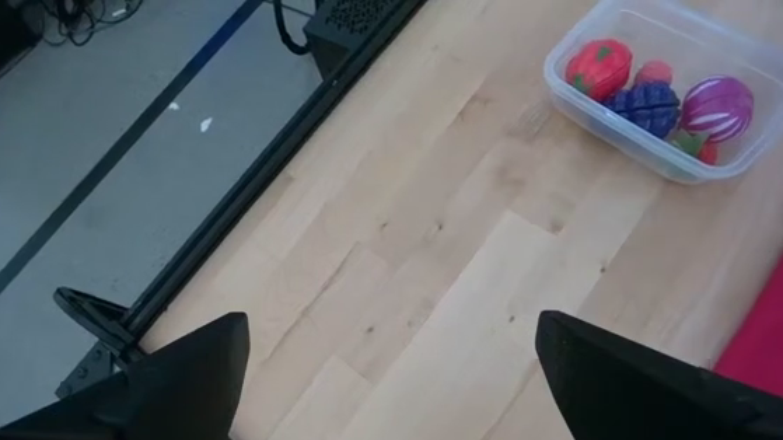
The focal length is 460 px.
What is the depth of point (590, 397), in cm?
8.6
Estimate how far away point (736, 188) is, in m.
0.372
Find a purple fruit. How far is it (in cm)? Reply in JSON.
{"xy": [717, 111], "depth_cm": 34.9}
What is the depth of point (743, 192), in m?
0.370
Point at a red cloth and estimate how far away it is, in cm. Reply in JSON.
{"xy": [761, 356], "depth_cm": 32.6}
